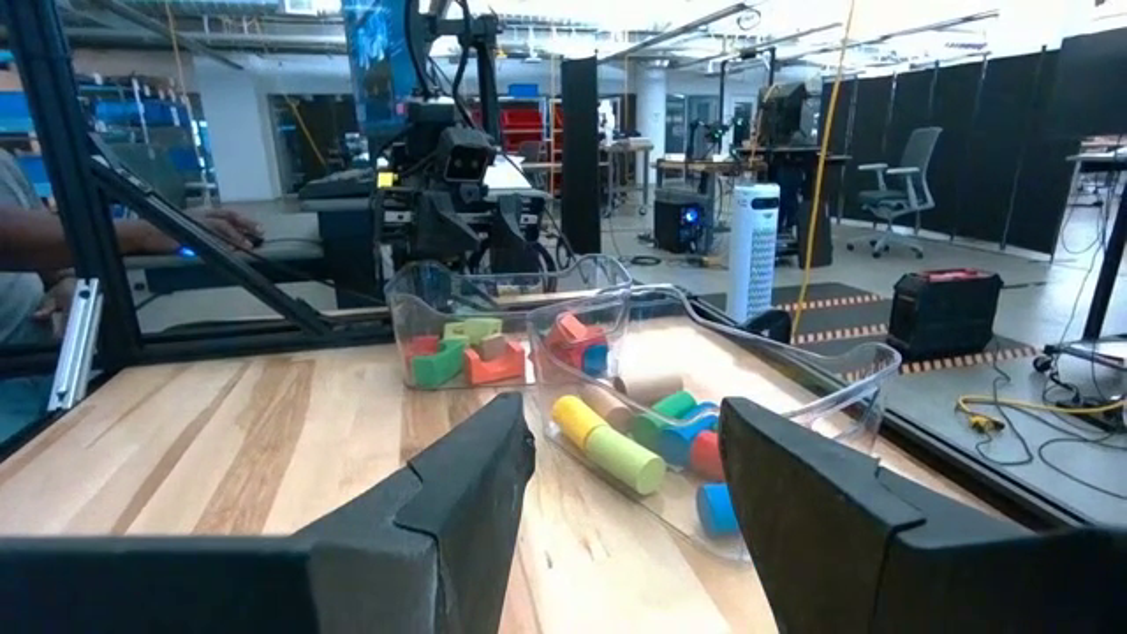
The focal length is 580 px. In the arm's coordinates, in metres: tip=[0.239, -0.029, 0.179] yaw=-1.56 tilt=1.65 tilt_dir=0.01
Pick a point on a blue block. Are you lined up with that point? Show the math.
Blue block: pixel (714, 501)
Spot straight below the gripper: below the picture
Error right in the picture ≈ 0.077 m
Error up in the picture ≈ 0.216 m
Picture right, in the arm's axes = (cos(yaw), sin(yaw)) = (cos(-1.56), sin(-1.56)) = (0.011, -1.000)
Picture up, in the arm's axes = (-sin(yaw), cos(yaw)) = (1.000, 0.011)
Move = error right × picture right + error up × picture up = 0.077 × (0.011, -1.000) + 0.216 × (1.000, 0.011) = (0.217, -0.075) m
Goal = tip + move = (0.239, -0.029) + (0.217, -0.075) = (0.456, -0.104) m
Length of the move = √(0.217² + (-0.075)²) = 0.230 m
Lined up (within 0.02 m)? 0.230 ≥ 0.02, so no
